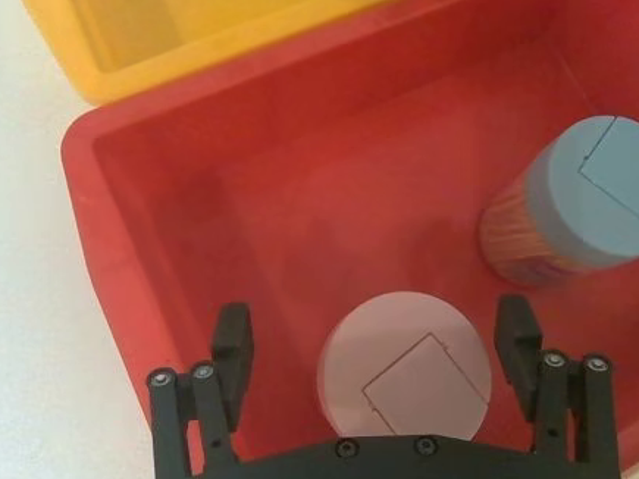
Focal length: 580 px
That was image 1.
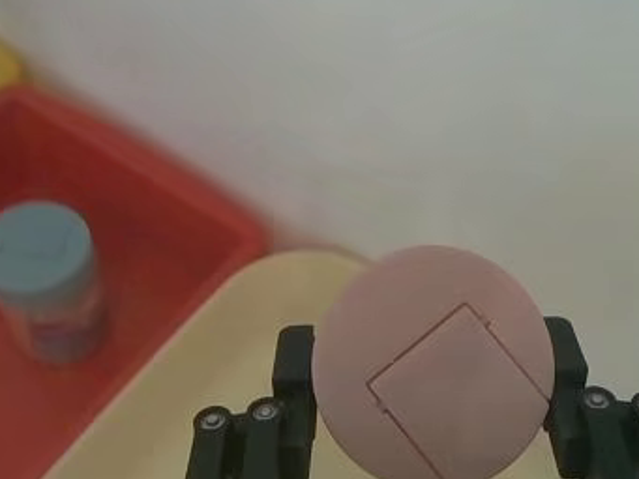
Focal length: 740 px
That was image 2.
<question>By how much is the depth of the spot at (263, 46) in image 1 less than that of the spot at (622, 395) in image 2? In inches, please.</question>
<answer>5.5 inches</answer>
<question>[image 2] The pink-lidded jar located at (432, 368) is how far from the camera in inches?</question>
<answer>roughly 6.0 inches</answer>
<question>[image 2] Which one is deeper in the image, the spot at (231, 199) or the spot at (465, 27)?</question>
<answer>the spot at (231, 199)</answer>
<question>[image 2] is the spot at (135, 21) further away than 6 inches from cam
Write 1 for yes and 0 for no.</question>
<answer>1</answer>
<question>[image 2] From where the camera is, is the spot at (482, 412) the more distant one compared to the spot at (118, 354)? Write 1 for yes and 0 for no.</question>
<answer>0</answer>
